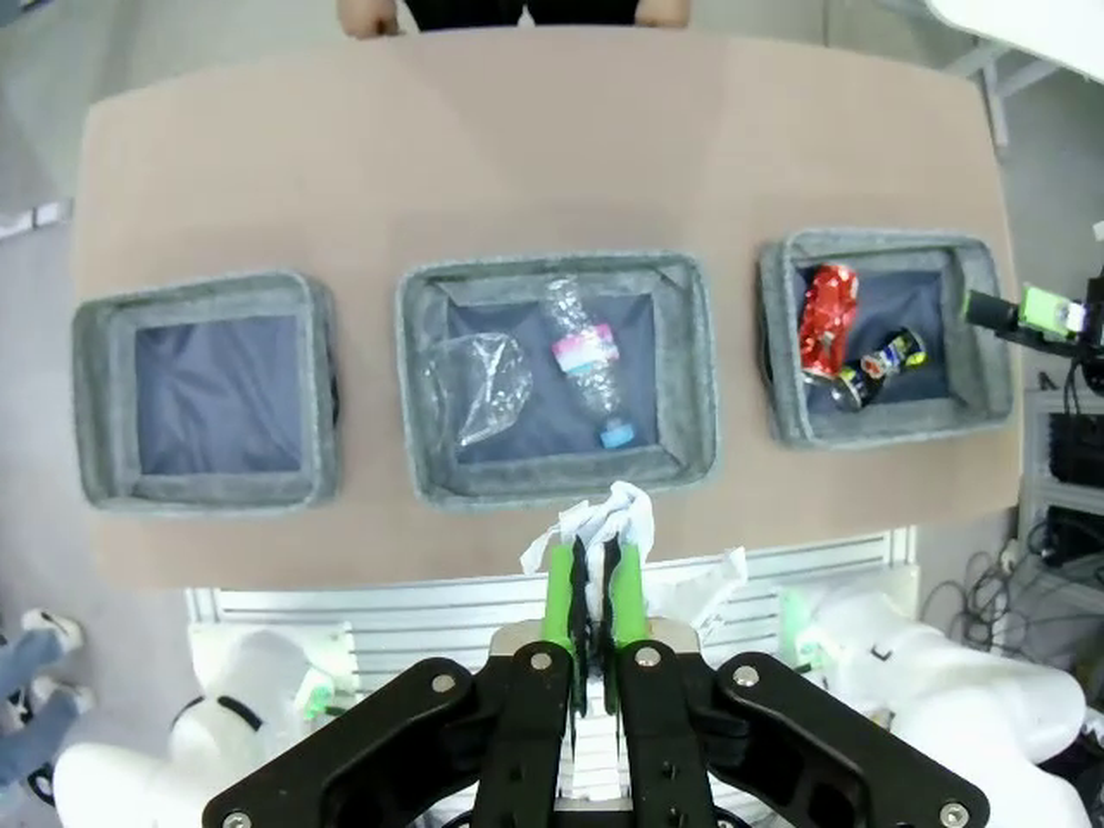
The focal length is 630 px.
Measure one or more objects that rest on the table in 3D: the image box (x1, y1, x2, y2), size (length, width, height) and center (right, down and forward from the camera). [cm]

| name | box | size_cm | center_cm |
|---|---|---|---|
| gray fabric bin | [72, 271, 338, 516] | [30.5, 23.3, 8.6] | [-35.5, -1.8, 56.2] |

